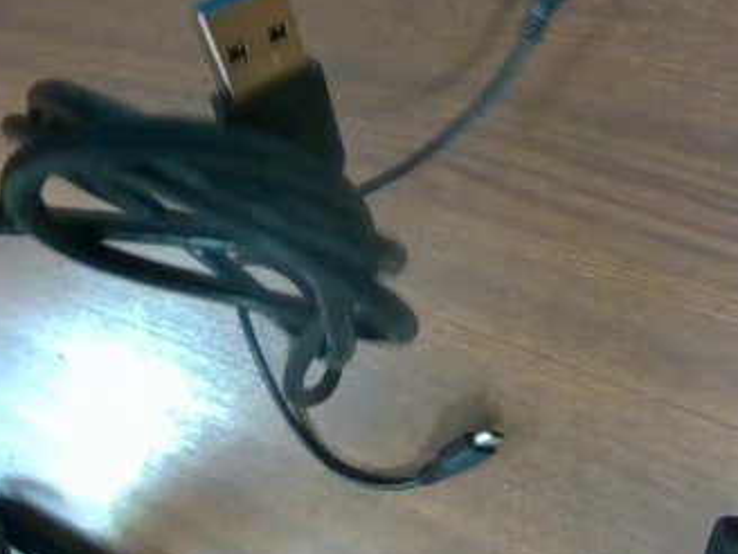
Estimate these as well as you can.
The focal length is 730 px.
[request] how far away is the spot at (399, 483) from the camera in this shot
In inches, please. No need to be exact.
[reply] 15 in
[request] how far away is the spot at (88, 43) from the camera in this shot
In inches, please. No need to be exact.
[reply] 18 in
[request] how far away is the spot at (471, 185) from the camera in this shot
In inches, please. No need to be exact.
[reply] 14 in
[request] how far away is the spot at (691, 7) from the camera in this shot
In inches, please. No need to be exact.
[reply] 12 in
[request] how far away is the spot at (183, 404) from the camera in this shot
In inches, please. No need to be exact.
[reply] 18 in
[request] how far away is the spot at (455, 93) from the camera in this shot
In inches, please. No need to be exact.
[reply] 14 in
